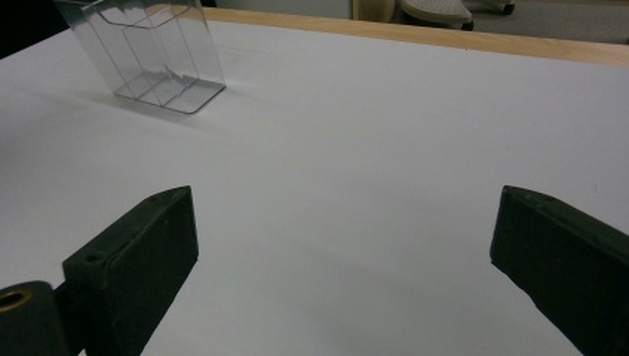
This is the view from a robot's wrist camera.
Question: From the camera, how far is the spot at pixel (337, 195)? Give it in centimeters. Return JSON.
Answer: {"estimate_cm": 22.7}

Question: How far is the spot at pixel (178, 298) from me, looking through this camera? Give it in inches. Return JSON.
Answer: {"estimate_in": 7.3}

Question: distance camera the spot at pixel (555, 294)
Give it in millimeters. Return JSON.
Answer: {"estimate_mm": 74}

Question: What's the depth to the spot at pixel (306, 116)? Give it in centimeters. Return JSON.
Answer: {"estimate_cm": 29.6}

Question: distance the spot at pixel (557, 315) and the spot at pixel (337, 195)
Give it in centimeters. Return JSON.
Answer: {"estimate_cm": 16.0}

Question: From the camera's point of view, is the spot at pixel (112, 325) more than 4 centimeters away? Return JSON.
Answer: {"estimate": true}

